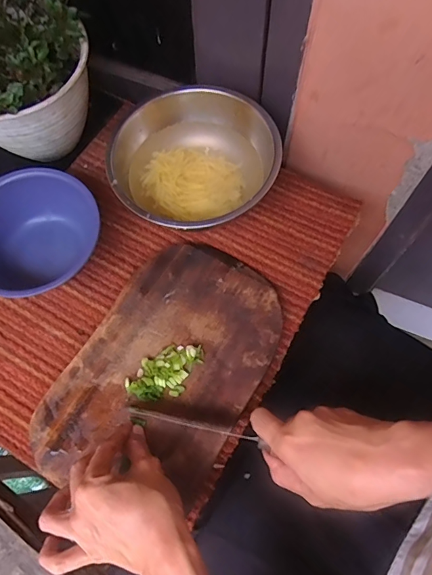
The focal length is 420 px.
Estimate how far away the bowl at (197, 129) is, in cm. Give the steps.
Edge pixels: (106, 158), (282, 158)
Real size ≈ 20.7 cm
Size in pixels = 282 − 106 = 176 px
Distance = focal length × real size / size in pixels = 420 × 20.7 / 176 = 49.4 cm
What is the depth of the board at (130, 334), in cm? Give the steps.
Edge pixels: (190, 244), (61, 486)
Real size ≈ 28.7 cm
Size in pixels = √((190 − 61)² + (486 − 244)²) = 274 px
Distance = focal length × real size / size in pixels = 420 × 28.7 / 274 = 44.0 cm
